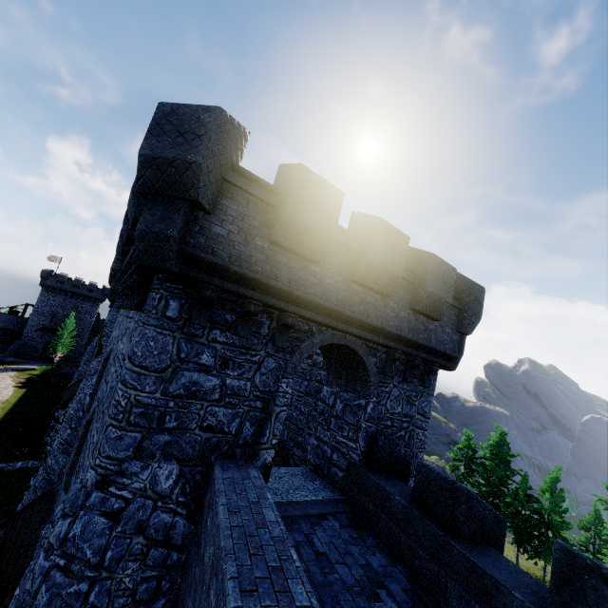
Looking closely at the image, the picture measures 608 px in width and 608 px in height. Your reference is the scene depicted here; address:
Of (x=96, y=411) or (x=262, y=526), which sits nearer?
(x=262, y=526)

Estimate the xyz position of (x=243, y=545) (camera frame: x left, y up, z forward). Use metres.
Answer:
(0.78, -3.12, 3.93)

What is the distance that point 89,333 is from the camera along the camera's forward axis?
65.7 meters

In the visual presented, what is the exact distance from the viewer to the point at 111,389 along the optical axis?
266 inches

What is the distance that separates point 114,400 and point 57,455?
8771 mm

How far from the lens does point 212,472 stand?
614 cm

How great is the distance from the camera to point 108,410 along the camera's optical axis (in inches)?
235

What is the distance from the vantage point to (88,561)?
4.80 meters

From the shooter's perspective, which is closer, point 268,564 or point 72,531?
point 268,564

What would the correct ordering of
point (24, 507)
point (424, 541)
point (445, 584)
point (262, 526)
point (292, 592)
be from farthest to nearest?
1. point (24, 507)
2. point (424, 541)
3. point (445, 584)
4. point (262, 526)
5. point (292, 592)

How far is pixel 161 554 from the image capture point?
550 centimetres

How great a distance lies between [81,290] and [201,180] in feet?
235

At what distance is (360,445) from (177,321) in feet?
20.3

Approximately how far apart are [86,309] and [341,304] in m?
71.9

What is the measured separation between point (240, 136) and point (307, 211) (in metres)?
2.08

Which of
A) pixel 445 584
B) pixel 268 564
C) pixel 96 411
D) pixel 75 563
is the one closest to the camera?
pixel 268 564

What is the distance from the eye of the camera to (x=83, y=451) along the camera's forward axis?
7.64 metres

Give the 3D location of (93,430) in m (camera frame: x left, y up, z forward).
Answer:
(4.95, -2.98, 7.14)

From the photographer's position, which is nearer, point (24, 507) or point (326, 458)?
point (326, 458)

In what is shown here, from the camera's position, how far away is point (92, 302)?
6359cm

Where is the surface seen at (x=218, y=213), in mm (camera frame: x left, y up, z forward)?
(1708, 1822, 6105)

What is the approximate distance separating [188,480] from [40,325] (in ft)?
236

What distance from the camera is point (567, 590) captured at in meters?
4.01
